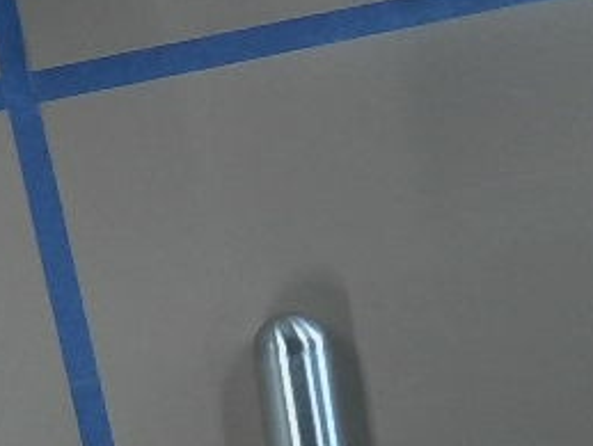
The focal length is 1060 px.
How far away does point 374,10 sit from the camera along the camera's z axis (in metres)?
0.349

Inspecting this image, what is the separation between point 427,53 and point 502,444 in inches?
5.05

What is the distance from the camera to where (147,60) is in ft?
1.105

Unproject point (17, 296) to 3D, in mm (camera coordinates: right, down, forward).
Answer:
(-87, 22, 325)

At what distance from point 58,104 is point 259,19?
0.224ft

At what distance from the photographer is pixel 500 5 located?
35.5 centimetres

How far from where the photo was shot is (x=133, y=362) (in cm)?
33.0

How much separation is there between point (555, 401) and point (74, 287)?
16.0 cm

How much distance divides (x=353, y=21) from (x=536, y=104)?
65 millimetres

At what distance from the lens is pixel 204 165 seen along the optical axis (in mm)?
337

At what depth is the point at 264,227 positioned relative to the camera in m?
0.339

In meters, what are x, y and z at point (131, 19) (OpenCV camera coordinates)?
(-0.051, -0.063, 0.337)

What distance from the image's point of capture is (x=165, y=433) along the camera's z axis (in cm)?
33.0

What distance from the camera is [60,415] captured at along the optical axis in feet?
1.066

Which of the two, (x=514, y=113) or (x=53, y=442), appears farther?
(x=514, y=113)

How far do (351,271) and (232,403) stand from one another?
57 mm

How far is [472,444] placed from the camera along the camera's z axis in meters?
0.344

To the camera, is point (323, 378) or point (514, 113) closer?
point (323, 378)

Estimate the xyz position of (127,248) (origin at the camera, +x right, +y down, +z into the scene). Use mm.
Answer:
(-53, 8, 332)

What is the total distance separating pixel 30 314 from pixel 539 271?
163mm
